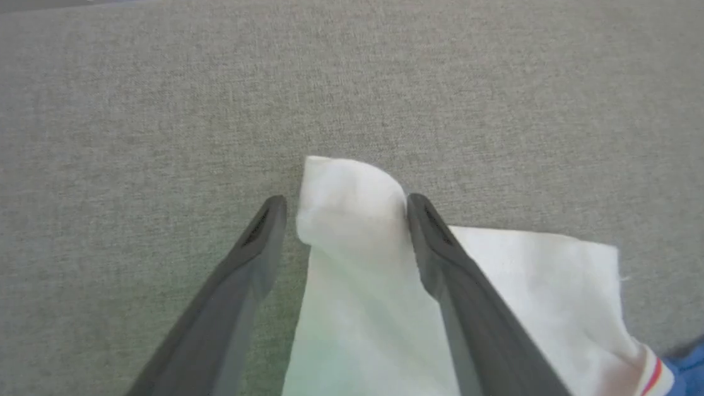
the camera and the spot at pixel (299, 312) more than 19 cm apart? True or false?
False.

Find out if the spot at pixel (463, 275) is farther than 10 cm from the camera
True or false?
False.

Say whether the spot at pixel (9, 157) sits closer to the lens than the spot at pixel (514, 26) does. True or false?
True.

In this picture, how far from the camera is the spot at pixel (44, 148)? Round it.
11 cm.

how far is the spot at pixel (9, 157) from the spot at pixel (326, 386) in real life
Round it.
14 cm.

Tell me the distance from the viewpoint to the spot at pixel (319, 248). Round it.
12 cm.

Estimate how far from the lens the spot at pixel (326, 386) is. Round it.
11 cm.

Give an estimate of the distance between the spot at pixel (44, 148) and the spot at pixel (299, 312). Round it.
11 cm.

